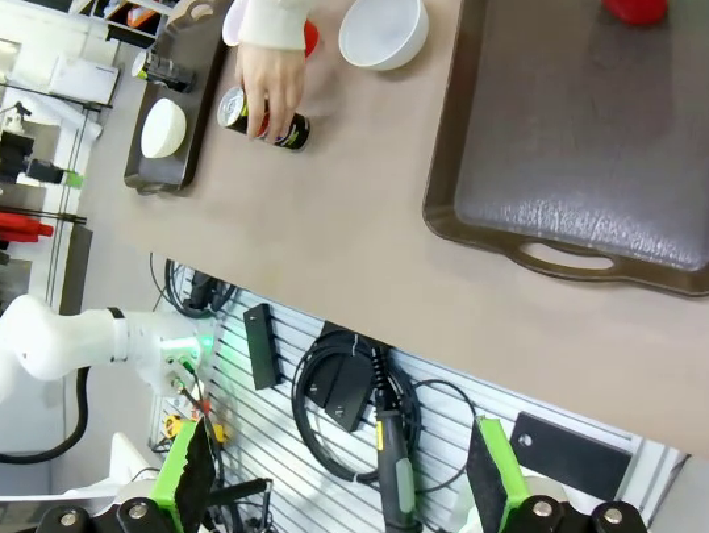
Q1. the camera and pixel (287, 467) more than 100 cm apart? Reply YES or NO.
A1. NO

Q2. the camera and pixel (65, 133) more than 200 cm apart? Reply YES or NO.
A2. YES

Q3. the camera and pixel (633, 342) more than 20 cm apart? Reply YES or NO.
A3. YES

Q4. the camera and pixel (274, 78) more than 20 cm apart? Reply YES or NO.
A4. YES

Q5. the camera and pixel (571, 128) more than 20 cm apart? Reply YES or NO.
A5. YES

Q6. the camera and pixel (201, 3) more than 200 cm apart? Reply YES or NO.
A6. NO

